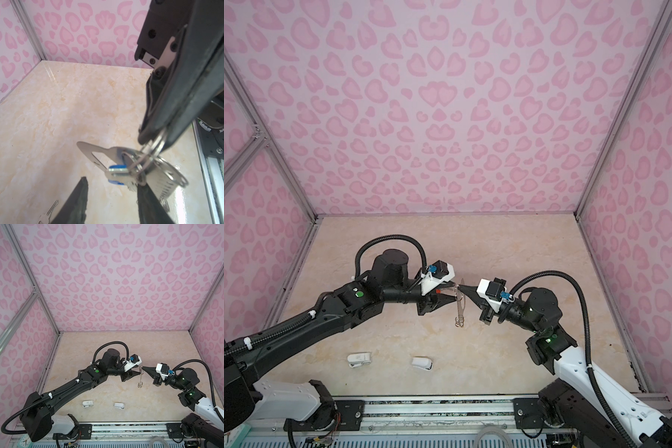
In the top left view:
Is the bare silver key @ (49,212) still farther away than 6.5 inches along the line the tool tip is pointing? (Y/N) N
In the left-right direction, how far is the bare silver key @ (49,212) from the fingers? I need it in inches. 5.3 inches left
